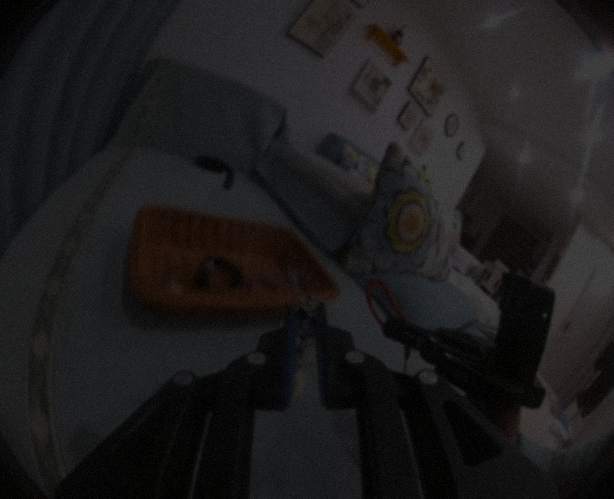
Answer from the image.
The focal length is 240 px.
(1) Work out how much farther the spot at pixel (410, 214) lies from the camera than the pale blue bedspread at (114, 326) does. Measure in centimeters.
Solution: 41.1
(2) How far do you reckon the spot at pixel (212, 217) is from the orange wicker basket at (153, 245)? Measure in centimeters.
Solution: 10.8
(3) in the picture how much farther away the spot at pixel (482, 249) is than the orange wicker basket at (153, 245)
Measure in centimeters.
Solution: 416.2
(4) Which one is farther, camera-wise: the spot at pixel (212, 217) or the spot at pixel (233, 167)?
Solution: spot at pixel (233, 167)
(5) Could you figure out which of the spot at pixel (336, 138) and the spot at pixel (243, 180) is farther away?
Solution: spot at pixel (336, 138)
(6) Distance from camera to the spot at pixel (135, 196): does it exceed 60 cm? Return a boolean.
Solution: false
